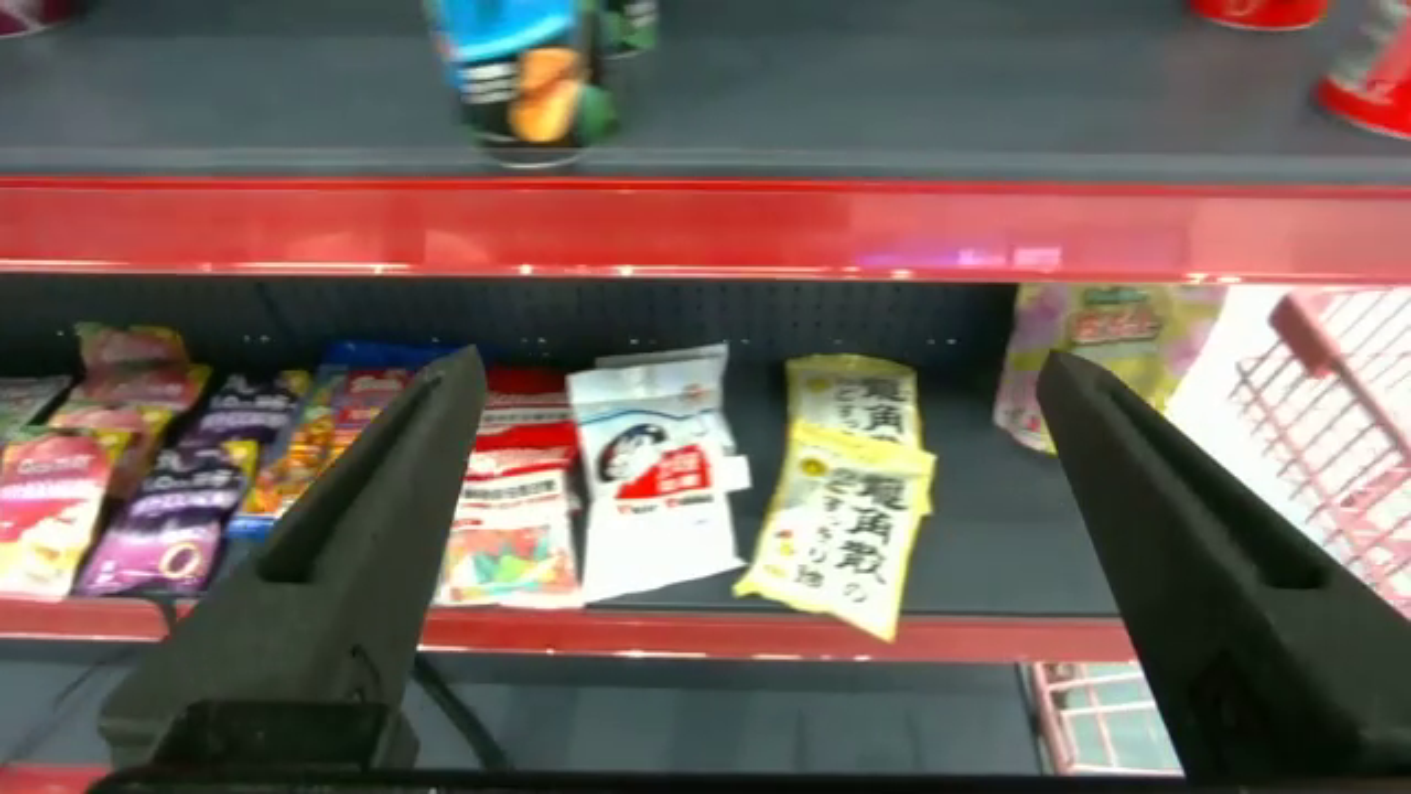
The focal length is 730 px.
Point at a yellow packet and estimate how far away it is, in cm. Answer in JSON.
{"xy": [849, 519], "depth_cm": 63.5}
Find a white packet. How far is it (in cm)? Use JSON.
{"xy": [662, 475], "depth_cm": 64.8}
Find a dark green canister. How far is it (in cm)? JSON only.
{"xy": [530, 67], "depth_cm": 27.0}
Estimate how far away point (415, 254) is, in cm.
31.1
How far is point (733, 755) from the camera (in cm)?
89.4
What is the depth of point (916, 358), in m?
0.775
